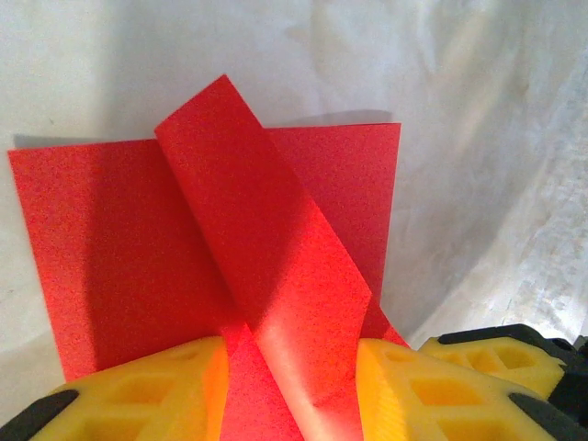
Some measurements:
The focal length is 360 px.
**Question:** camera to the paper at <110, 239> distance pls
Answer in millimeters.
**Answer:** Looks like 68 mm.

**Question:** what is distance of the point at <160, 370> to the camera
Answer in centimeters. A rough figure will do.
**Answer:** Depth: 7 cm.

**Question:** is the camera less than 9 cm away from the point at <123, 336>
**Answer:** Yes

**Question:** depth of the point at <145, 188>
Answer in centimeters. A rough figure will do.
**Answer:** 7 cm.

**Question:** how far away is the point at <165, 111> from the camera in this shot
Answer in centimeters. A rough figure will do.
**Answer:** I'd say 7 cm.

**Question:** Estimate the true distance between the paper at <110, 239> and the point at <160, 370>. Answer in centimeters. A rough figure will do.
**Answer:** Somewhere around 3 cm.

